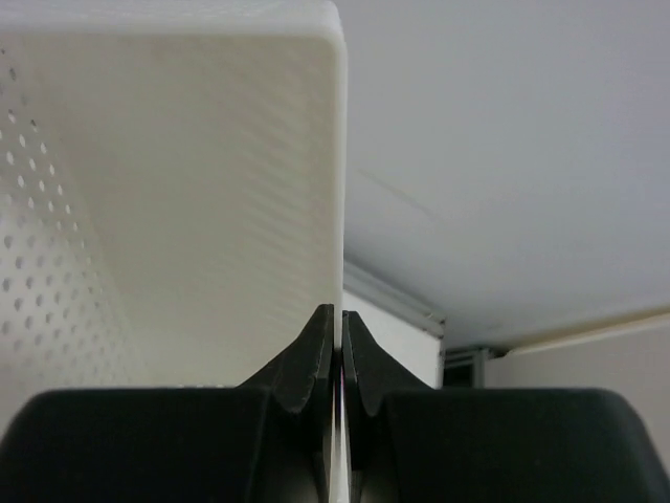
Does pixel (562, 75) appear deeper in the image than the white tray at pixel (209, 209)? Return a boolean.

true

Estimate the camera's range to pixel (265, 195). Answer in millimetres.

188

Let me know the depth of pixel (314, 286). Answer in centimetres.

21.6

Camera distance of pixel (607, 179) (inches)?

17.7

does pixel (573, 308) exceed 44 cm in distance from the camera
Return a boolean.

true

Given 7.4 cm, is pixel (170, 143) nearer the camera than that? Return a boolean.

false

